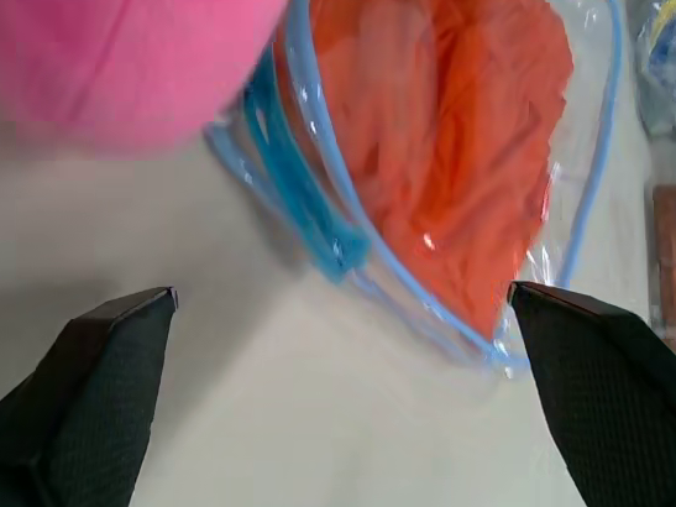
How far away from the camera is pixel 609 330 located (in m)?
0.072

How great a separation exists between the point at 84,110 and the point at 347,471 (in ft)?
0.426

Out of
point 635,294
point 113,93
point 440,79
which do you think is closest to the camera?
point 113,93

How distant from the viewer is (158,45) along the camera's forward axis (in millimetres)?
68

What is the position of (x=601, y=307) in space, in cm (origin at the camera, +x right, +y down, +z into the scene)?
(4.2, 0.9, 7.9)

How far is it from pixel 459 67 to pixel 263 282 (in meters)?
0.113

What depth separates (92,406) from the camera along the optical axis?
2.45 inches

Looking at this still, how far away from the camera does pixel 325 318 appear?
15.5 centimetres

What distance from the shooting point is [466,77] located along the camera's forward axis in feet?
0.612

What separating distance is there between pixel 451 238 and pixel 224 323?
0.300 feet

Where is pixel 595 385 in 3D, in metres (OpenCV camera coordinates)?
(0.039, 0.020, 0.074)

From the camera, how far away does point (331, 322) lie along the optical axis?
15.7 centimetres

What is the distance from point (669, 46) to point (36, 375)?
671mm

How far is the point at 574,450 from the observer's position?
0.079 m

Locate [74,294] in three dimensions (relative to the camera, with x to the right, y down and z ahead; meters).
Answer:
(-0.056, 0.009, 0.101)

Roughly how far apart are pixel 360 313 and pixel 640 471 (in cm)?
10.7

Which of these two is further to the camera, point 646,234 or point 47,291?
point 646,234

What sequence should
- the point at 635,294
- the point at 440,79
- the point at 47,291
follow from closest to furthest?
the point at 47,291 < the point at 440,79 < the point at 635,294

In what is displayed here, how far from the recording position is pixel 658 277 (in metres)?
0.502

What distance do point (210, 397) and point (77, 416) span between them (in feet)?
0.212

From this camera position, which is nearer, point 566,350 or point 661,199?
point 566,350

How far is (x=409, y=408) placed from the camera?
18.1cm

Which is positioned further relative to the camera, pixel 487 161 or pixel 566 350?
pixel 487 161
